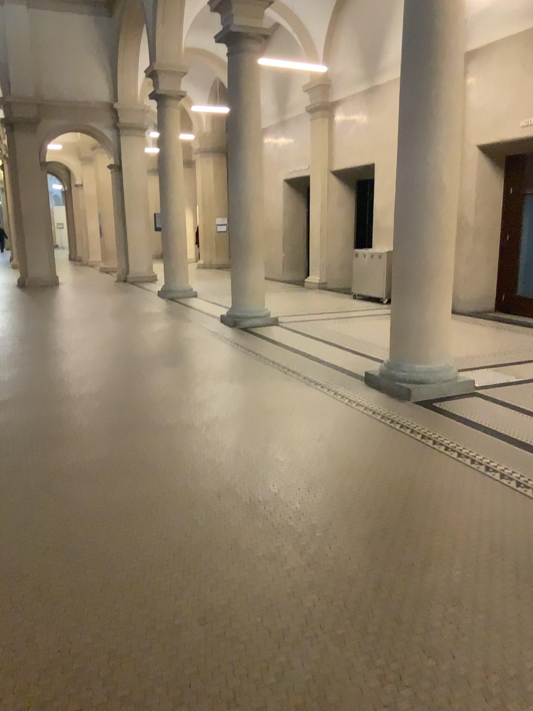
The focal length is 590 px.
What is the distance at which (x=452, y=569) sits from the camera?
8.66 ft

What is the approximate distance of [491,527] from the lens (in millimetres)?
2988

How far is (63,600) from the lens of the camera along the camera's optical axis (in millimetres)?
2447

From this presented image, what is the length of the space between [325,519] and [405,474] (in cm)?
76

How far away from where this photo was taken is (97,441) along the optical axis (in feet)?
13.9

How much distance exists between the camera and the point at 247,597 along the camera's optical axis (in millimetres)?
2457

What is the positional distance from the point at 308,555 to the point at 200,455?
1.41 meters

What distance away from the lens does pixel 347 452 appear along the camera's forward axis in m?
3.99

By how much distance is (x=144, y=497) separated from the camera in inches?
133

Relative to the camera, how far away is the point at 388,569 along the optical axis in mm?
2641

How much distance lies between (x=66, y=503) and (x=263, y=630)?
1.53 m

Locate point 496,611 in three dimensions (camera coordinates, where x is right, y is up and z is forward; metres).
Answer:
(0.93, -1.06, 2.37)

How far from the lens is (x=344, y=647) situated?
85.4 inches

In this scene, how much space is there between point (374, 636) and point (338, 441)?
6.64 feet

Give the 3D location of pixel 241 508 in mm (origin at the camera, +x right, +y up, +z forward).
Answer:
(-131, -881, 3234)

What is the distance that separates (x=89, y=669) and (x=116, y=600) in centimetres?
38

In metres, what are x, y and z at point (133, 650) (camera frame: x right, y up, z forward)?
(-0.48, -1.11, 2.16)
